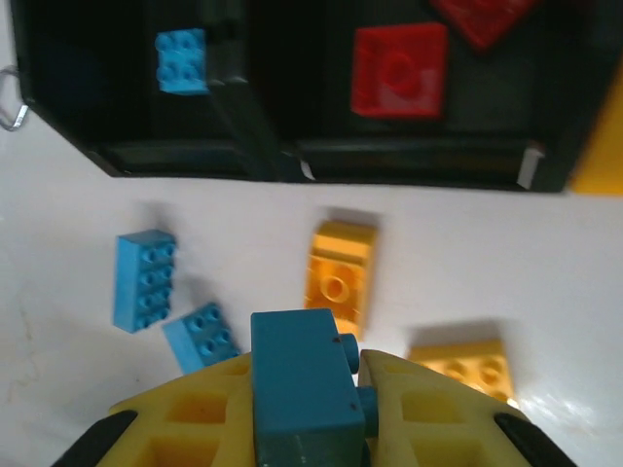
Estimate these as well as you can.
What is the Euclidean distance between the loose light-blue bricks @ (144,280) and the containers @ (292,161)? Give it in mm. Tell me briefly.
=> 137 mm
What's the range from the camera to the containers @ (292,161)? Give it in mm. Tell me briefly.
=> The camera is 169 mm from the containers @ (292,161).
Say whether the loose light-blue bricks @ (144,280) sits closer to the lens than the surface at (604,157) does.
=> No.
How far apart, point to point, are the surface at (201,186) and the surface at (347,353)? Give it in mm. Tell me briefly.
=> It's about 191 mm.
